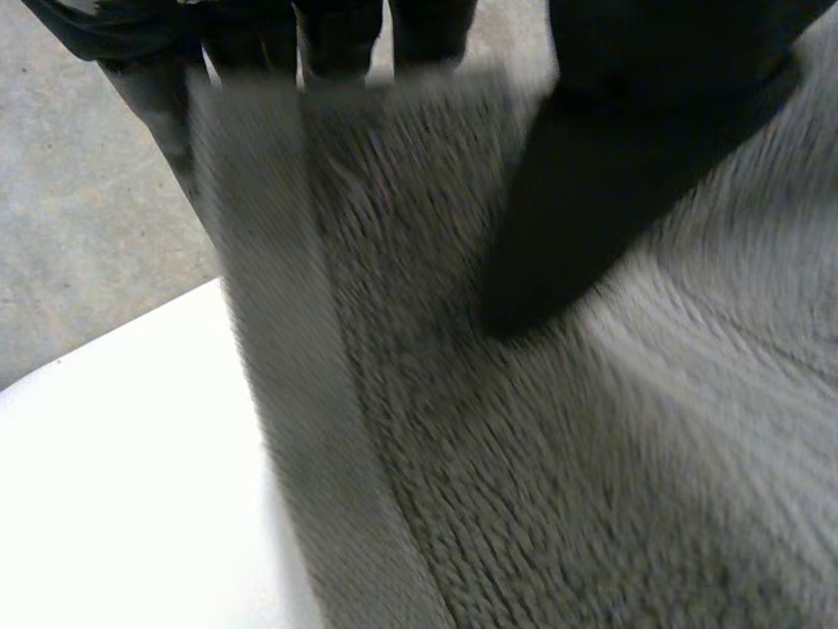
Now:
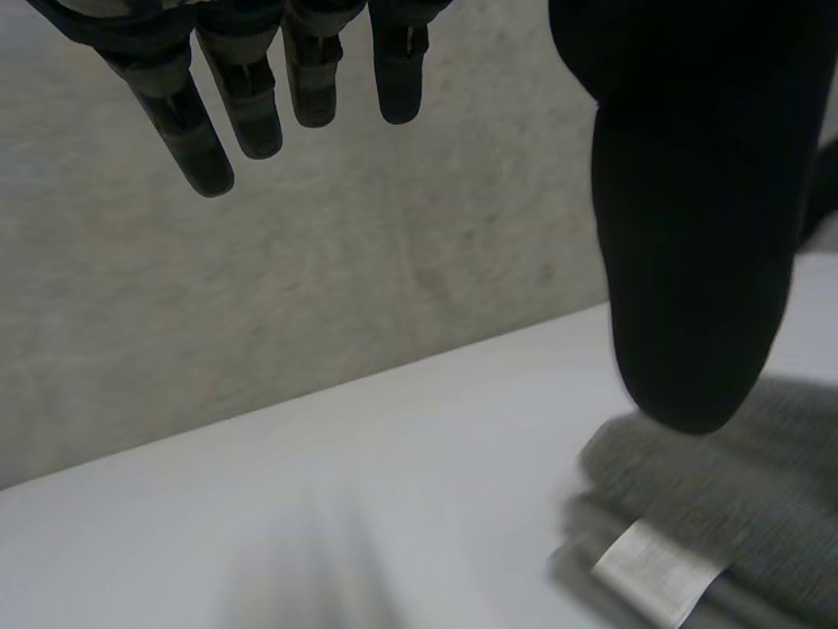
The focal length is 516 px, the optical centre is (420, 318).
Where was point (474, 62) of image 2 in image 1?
out of view
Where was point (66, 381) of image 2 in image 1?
[52, 234]
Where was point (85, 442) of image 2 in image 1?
[103, 306]
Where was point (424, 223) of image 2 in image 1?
out of view
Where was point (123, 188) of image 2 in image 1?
out of view
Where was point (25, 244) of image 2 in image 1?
out of view
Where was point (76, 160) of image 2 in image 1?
out of view
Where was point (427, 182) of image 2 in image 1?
out of view
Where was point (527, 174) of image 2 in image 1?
out of view
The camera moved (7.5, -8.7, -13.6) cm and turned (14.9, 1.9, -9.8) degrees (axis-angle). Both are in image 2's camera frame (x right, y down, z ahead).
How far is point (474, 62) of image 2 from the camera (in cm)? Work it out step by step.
In image 1: out of view, so can't triangulate
Estimated depth: about 68.5 cm
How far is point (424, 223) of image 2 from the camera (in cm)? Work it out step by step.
In image 1: out of view, so can't triangulate
Estimated depth: about 69.9 cm
